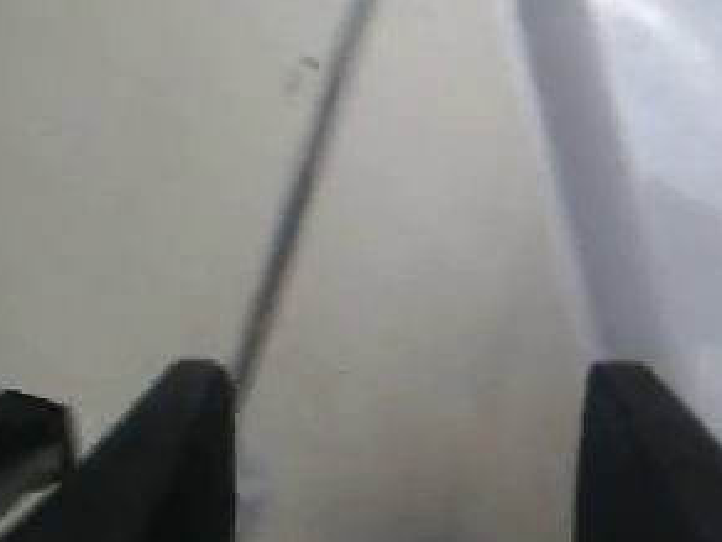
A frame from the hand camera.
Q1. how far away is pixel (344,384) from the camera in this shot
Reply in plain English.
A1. Around 13.1 in.

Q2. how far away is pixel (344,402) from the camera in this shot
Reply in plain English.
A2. Around 13.1 in.

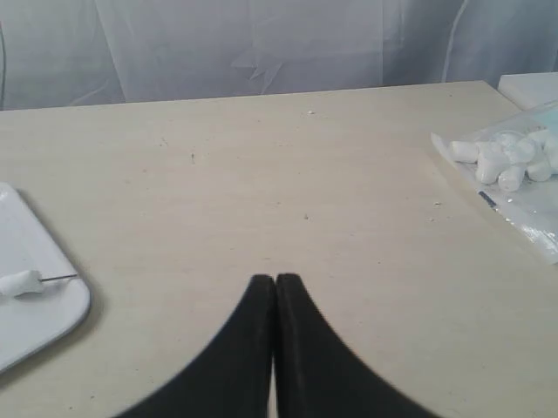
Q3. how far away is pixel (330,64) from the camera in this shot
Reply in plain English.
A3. Around 29.6 in.

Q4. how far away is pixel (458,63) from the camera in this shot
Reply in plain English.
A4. Around 29.8 in.

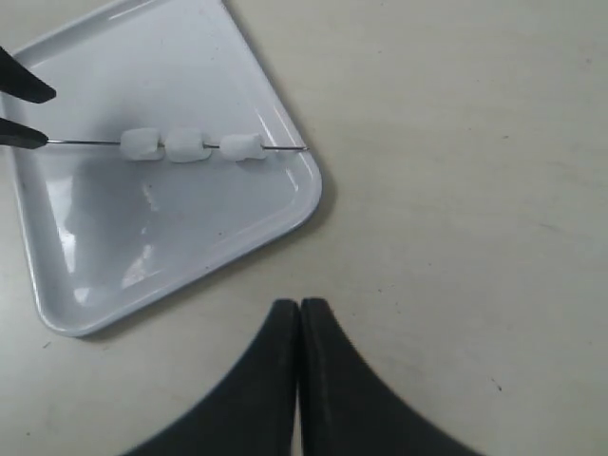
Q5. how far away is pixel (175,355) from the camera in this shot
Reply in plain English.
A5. Around 10.8 in.

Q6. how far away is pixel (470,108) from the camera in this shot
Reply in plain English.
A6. Around 12.0 in.

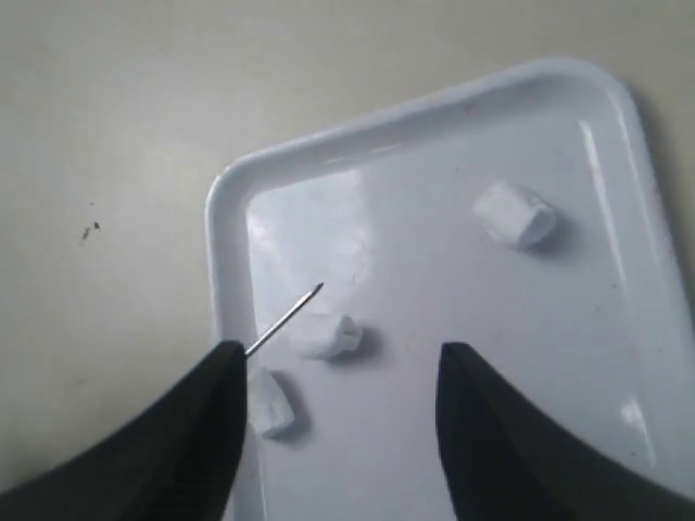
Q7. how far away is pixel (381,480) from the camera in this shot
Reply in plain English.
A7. Around 8.7 in.

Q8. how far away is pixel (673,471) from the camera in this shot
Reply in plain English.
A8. Around 7.2 in.

